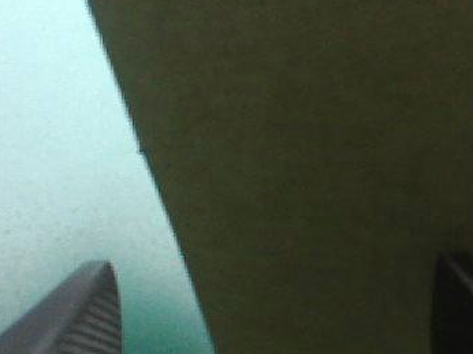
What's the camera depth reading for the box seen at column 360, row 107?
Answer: 120 mm
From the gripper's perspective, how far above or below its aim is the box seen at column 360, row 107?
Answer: up: 33 mm
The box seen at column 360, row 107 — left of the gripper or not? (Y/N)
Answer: N
